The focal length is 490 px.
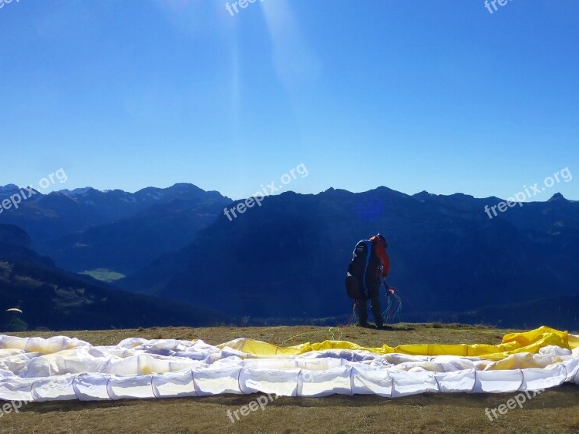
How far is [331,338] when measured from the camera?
12.7 metres

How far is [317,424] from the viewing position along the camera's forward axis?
6.58 meters

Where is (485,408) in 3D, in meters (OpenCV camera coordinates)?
(2.85, 2.79, 7.14)

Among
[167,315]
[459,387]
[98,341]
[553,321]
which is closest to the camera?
[459,387]

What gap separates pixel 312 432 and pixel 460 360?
383 cm

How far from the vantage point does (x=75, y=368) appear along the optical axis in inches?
352

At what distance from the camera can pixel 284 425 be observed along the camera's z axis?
657 centimetres

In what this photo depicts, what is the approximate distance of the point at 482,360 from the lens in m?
9.03

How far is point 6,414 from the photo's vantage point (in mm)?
7413

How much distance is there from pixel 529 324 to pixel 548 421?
65.4m

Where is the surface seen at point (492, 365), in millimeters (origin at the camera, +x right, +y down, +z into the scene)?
(3542, 2602, 8582)

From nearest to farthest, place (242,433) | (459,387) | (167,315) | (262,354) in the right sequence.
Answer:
1. (242,433)
2. (459,387)
3. (262,354)
4. (167,315)

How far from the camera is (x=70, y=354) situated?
9.45 metres

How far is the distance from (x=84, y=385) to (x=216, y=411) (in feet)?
7.76

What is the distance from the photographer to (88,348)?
33.3 ft

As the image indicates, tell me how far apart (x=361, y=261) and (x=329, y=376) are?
8155 mm

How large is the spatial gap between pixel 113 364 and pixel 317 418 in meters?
4.09

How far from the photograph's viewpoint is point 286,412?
7.03m

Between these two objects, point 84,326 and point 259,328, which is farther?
point 84,326

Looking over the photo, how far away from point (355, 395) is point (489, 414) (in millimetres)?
1955

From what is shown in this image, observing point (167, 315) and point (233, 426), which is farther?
point (167, 315)

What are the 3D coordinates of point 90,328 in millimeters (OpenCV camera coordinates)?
(-27374, 15298, 67281)
